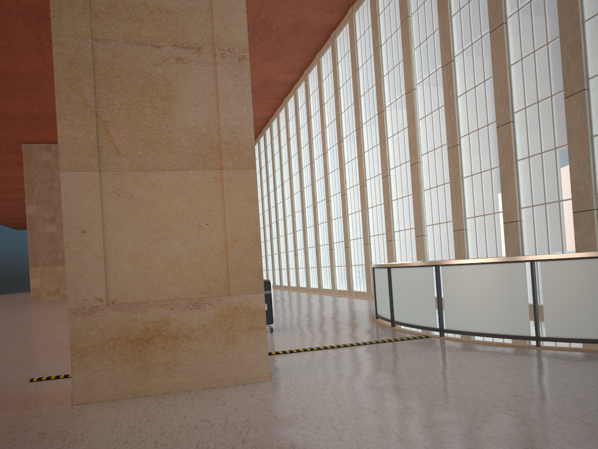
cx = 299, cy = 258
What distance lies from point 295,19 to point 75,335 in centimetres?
2956

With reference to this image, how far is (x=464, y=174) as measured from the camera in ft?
69.8

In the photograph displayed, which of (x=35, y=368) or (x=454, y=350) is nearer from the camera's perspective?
(x=454, y=350)

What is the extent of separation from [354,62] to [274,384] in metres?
27.2

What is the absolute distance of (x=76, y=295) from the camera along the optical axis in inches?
308

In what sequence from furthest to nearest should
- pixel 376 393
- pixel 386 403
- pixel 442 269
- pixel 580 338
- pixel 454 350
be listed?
pixel 442 269
pixel 454 350
pixel 580 338
pixel 376 393
pixel 386 403

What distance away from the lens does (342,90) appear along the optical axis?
33892 mm

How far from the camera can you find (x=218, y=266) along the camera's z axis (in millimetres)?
8429

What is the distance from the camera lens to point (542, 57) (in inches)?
658

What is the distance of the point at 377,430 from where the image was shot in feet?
18.6

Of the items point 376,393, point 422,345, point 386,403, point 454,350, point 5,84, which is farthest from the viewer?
point 5,84

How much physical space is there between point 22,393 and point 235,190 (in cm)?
503

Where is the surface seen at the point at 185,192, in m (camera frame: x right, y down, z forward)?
(-1.83, -1.07, 8.33)

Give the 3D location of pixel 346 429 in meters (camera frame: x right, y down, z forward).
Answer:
(0.53, 1.91, 5.78)

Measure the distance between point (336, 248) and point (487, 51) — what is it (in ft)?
63.3

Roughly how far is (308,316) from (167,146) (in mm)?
11714

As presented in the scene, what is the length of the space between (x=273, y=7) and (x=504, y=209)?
1992 cm

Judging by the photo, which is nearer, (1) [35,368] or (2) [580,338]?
(2) [580,338]

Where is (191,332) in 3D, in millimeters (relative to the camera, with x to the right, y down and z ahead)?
(-1720, 1179, 8249)

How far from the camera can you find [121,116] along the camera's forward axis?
8.11 m

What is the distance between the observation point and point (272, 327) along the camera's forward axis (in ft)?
48.6

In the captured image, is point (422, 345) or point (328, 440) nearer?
point (328, 440)

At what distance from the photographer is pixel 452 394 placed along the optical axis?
694cm
